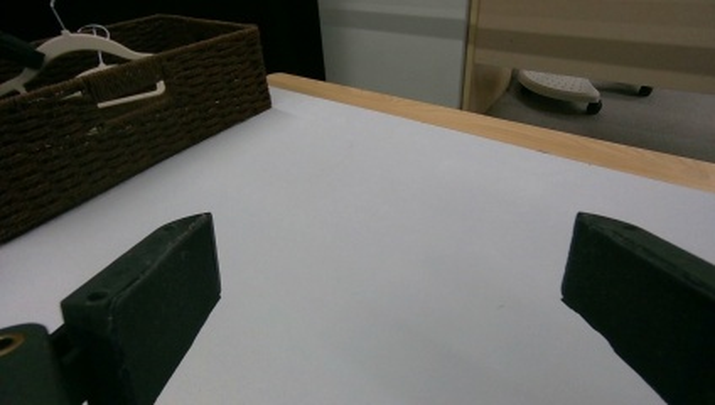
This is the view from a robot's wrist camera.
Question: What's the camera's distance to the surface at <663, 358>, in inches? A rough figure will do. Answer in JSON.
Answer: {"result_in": 3}

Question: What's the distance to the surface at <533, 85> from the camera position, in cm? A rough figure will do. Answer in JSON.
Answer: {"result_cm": 178}

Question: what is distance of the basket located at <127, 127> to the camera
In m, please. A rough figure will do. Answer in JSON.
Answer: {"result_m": 0.42}

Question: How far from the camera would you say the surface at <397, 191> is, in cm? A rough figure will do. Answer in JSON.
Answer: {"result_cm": 38}

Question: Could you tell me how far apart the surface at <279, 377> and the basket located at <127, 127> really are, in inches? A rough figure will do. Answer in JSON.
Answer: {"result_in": 13}

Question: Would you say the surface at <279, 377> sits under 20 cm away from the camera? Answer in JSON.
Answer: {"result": false}

